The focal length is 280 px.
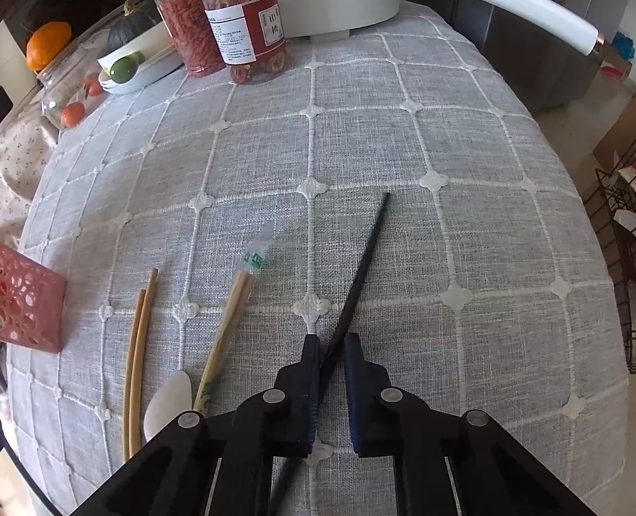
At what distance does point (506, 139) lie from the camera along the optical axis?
154 mm

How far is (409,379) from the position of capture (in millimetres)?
114

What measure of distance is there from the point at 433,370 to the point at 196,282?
13.3cm

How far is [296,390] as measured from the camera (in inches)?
3.30

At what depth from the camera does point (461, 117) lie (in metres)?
0.166

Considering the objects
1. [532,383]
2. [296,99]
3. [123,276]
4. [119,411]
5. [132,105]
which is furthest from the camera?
[132,105]

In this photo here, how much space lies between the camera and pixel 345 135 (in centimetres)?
17.1

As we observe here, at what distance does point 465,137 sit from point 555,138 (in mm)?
714

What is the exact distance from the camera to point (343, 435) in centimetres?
10.8

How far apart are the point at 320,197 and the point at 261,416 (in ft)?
0.390

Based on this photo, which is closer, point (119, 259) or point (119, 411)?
point (119, 411)

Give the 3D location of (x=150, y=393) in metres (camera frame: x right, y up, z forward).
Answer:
(-0.099, -0.077, 0.126)

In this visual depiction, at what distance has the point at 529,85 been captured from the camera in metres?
0.388

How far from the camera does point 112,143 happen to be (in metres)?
0.217

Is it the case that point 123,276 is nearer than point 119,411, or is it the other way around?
point 119,411

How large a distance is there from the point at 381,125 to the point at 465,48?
0.576 feet

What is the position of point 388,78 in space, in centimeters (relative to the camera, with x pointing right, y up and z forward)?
(5.5, 15.0, 19.0)

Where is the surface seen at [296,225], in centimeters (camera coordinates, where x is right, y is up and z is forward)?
(-1.2, 1.8, 15.1)

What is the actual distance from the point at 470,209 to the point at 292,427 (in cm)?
14.1

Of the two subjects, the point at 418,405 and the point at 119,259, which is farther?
the point at 119,259

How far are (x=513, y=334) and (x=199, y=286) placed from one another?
0.561ft

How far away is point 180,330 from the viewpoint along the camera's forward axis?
5.42 inches

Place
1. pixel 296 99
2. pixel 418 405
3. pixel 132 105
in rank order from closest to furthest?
pixel 418 405, pixel 296 99, pixel 132 105
